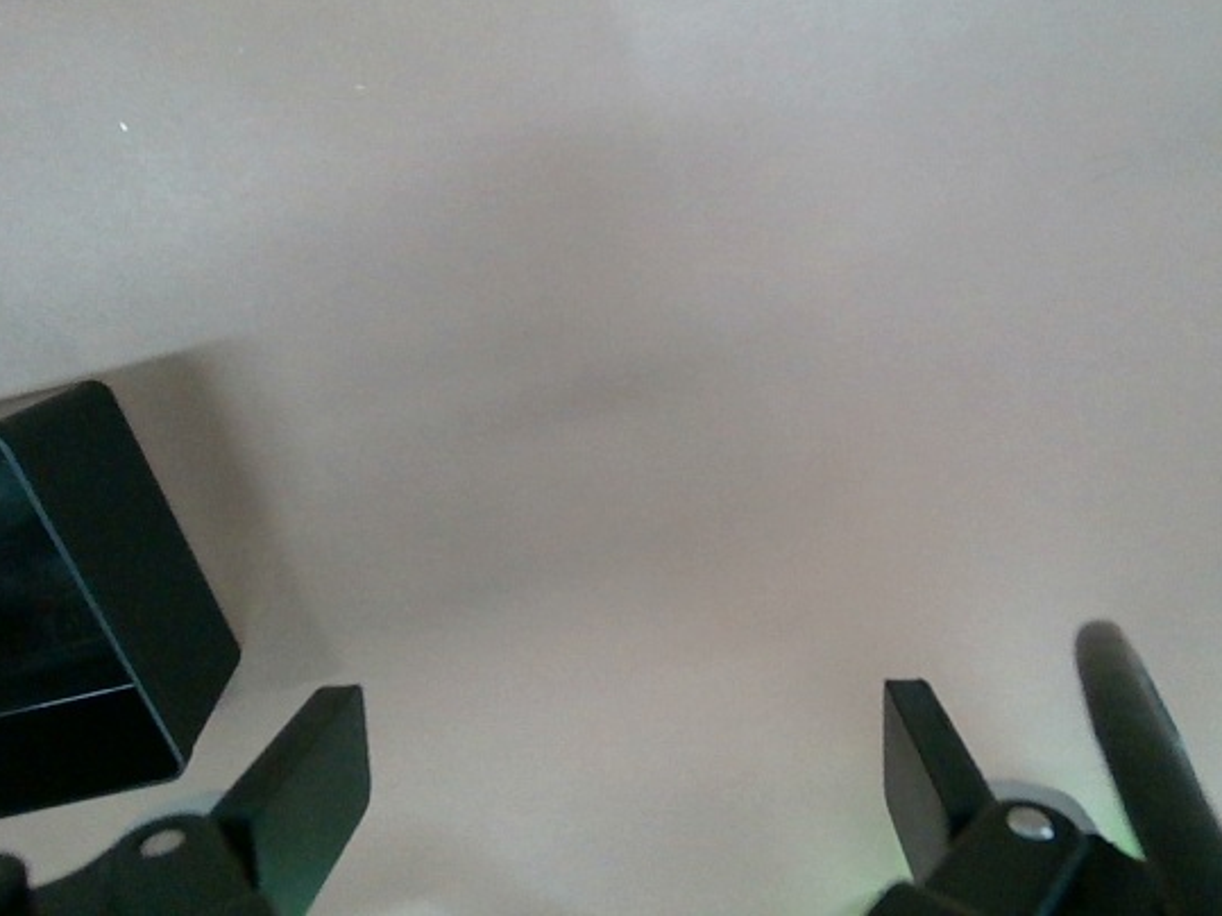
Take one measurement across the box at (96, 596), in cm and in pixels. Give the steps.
Actual size ≈ 25.1 cm
Edge pixels: (96, 384), (96, 794)
Size in the image = 794 − 384 = 410 px
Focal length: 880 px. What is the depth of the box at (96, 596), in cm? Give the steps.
Distance = focal length × actual size ÷ size in the image = 880 × 25.1 ÷ 410 = 53.9 cm
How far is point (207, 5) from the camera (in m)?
0.47
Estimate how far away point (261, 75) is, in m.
0.49
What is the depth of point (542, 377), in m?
0.55
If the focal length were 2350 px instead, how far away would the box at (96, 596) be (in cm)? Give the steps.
Distance = focal length × actual size ÷ size in the image = 2350 × 25.1 ÷ 410 = 143.9 cm
